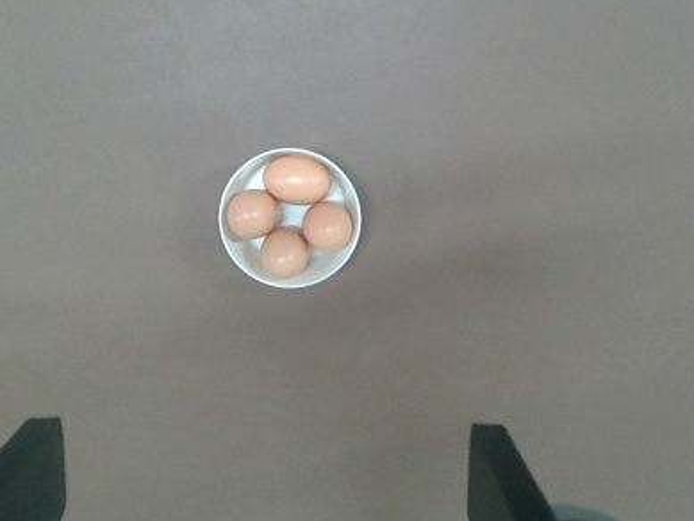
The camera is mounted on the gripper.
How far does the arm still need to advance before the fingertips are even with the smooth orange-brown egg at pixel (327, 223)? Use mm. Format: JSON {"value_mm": 409}
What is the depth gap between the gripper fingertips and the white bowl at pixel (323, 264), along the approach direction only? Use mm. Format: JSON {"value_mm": 417}
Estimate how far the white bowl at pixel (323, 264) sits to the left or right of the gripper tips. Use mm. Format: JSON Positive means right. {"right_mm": 19}
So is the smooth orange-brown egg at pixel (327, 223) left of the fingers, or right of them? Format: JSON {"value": "right"}
